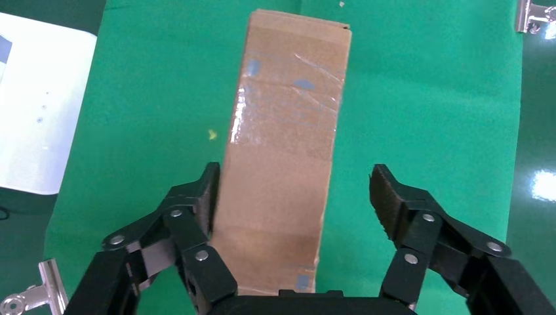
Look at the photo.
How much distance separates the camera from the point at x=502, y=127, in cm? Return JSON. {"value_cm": 39.9}
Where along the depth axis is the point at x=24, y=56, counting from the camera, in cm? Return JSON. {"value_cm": 42.3}
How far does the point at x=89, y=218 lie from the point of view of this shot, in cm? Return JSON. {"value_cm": 39.2}
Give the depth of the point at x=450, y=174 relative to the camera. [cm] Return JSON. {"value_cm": 39.5}
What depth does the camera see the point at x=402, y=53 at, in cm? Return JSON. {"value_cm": 41.2}
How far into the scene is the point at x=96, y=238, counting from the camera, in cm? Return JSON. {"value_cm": 38.9}
